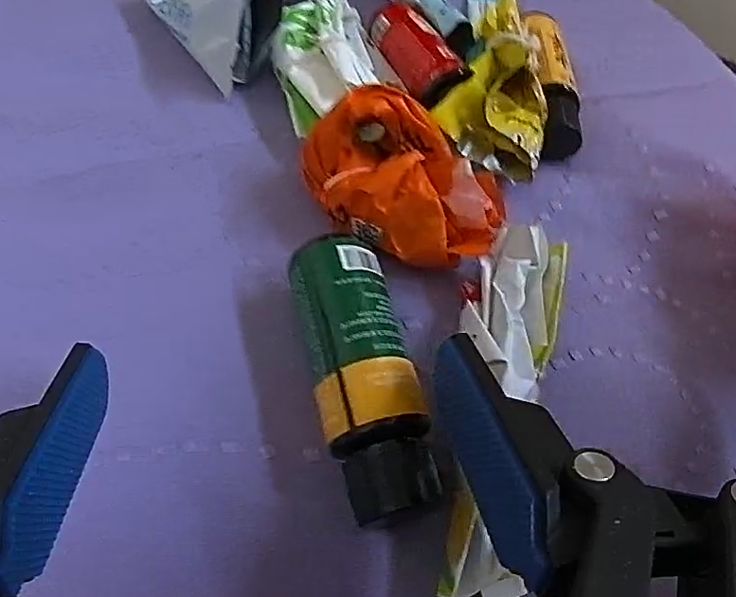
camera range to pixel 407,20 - 21 centimetres
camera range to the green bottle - 13 centimetres
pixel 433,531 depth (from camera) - 13 centimetres
